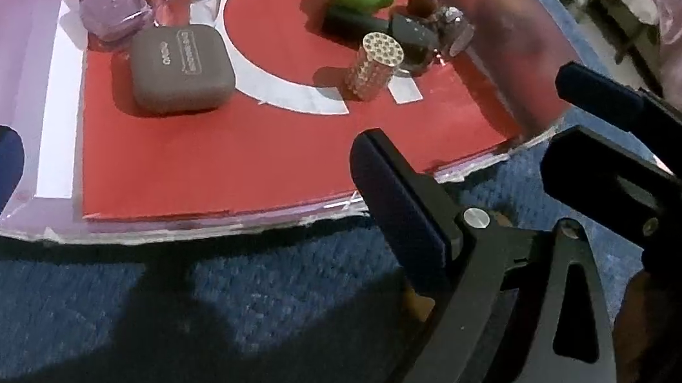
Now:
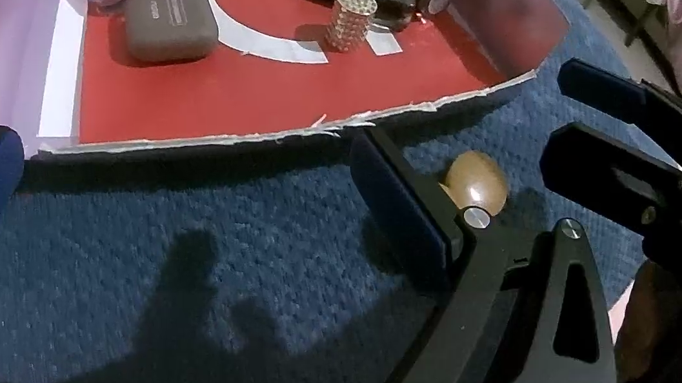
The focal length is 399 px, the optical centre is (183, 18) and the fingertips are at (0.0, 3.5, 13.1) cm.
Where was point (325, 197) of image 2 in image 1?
[343, 264]
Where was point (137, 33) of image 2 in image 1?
[145, 80]
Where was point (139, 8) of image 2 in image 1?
[148, 50]
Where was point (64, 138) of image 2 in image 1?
[65, 200]
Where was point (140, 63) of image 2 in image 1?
[148, 113]
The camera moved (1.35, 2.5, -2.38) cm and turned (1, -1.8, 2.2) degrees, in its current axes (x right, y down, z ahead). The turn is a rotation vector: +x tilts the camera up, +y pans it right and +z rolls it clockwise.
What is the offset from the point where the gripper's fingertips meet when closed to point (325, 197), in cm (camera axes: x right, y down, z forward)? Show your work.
In image 1: (343, 264)
Lens distortion: too large to triangulate
Estimated depth: about 15.8 cm
Right of the camera: about 6.4 cm
Down from the camera: about 8.0 cm
Offset = (right, down, depth) - fingertips = (6.4, 8.0, 15.8) - (0.0, 3.5, 13.1) = (6.4, 4.5, 2.7) cm
Between the fingers? no
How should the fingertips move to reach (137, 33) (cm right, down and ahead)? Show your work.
In image 1: (145, 80)
Lens distortion: small
Corrected for the turn = (145, 80) rotated by (-1, 1.8, -2.2) degrees = (160, 88)
Parallax in y = 88 - 33 = 55 px
Pixels from centre = 88 - 18 = 70 px
Depth = (focal length * move down - pixels from centre * move ahead) / parallax = (399 * 2.5 - 70 * (-2.38)) / 55 = (997.5 - (-166.6)) / 55 = 1164.1 / 55 = 21.2 cm
Right of the camera = (x - centre x) * depth / focal length = (137 - 183) * 21.2 / 399 = -2.4 cm
Down from the camera = (y - centre y) * depth / focal length = (33 - 18) * 21.2 / 399 = 0.8 cm
Offset = (right, down, depth) - fingertips = (-2.4, 0.8, 21.2) - (0.0, 3.5, 13.1) = (-2.4, -2.7, 8.1) cm
Between the fingers? no
